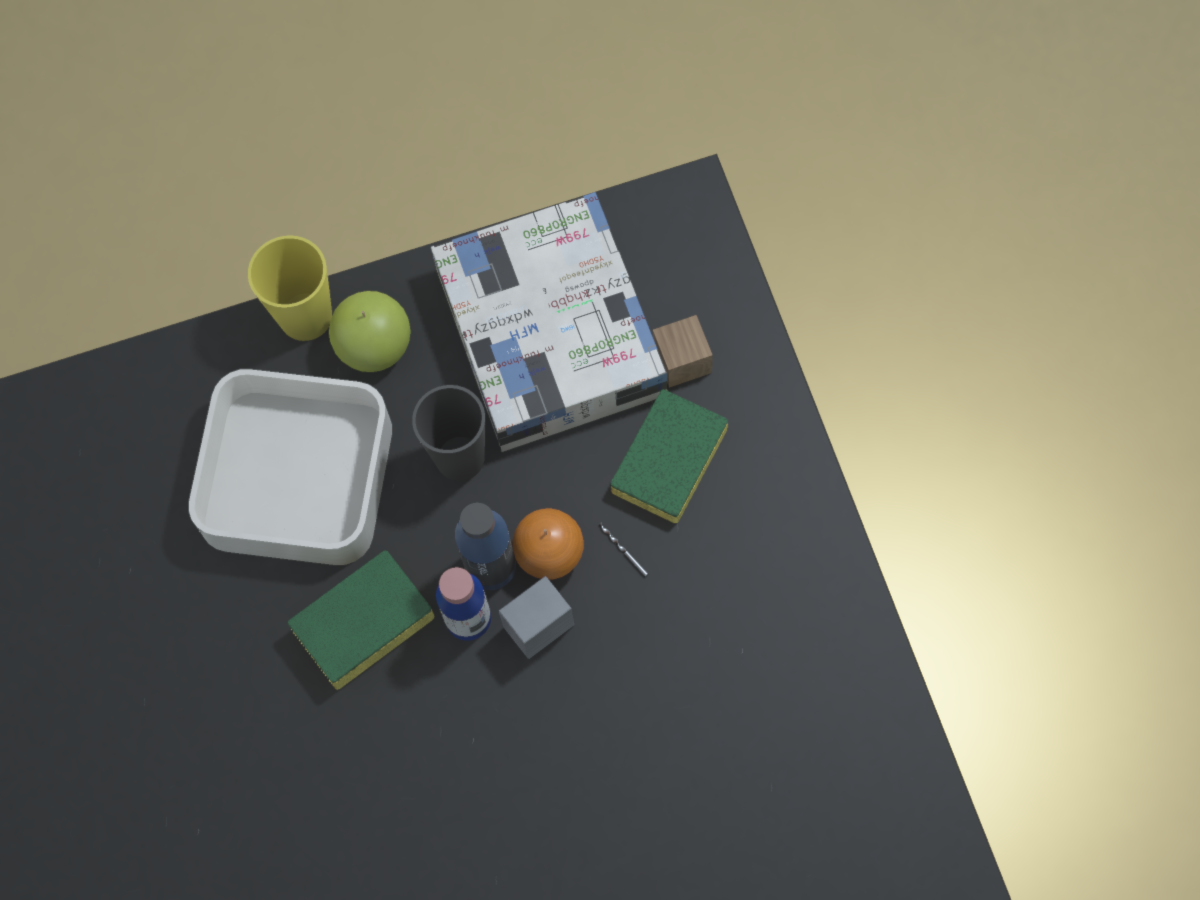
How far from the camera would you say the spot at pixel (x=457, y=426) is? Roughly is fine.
7 ft
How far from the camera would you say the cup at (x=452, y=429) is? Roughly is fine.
7 ft
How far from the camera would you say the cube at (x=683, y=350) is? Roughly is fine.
7 ft
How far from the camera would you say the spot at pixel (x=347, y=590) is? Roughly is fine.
7 ft
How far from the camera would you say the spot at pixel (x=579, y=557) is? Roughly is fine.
7 ft
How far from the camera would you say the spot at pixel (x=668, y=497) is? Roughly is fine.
7 ft
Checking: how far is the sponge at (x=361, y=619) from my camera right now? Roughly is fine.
7 ft
